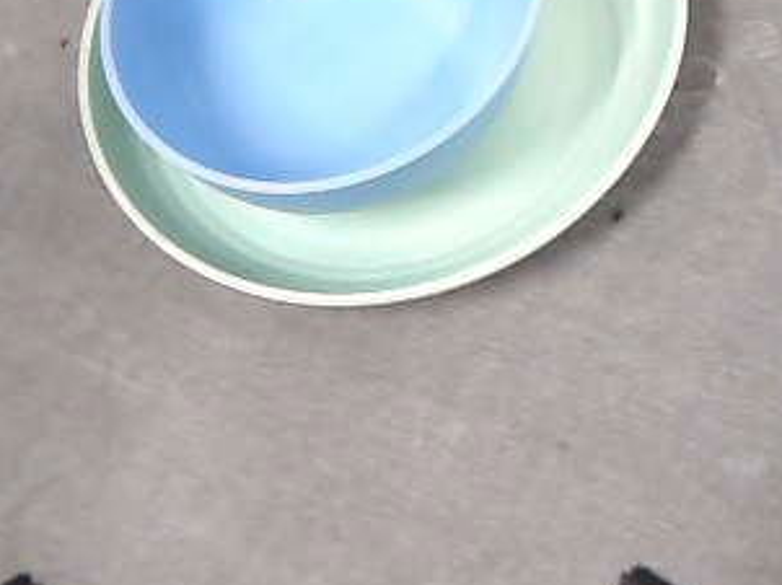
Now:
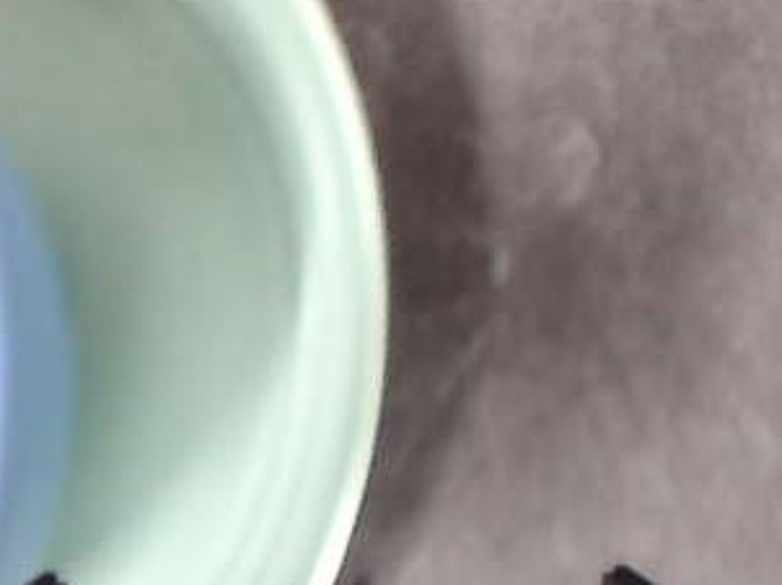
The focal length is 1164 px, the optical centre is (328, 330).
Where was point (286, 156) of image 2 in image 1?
[627, 4]
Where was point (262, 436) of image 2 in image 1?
[587, 127]
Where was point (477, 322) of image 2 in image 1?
[703, 101]
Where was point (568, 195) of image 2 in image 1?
[760, 53]
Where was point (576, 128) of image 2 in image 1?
[769, 26]
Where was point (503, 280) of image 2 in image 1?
[720, 84]
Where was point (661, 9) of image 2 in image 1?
out of view
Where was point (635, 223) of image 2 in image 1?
out of view
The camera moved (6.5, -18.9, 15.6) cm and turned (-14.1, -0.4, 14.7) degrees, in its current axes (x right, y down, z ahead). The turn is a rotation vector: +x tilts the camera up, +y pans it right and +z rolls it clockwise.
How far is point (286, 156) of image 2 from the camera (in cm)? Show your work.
Same point in image 1: (627, 4)
Lens distortion: small
Corrected for the turn = (627, 4) rotated by (14.1, 0.4, -14.7) degrees = (528, -411)
Disparity in y = -411 - 156 = -567 px
Pixels from centre = -411 - 330 = -741 px
Depth = (focal length * move down - pixels from centre * move ahead) / disparity = (1164 * (-18.9) - (-741) * 15.6) / (-567) = (-21999.6 - (-11559.6)) / (-567) = -10440 / (-567) = 18.4 cm
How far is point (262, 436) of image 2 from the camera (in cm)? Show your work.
Same point in image 1: (587, 127)
Lens distortion: small
Corrected for the turn = (587, 127) rotated by (14.1, 0.4, -14.7) degrees = (514, -253)
Disparity in y = -253 - 436 = -689 px
Pixels from centre = -253 - 330 = -583 px
Depth = (focal length * move down - pixels from centre * move ahead) / disparity = (1164 * (-18.9) - (-583) * 15.6) / (-689) = (-21999.6 - (-9094.8)) / (-689) = -12904.8 / (-689) = 18.7 cm
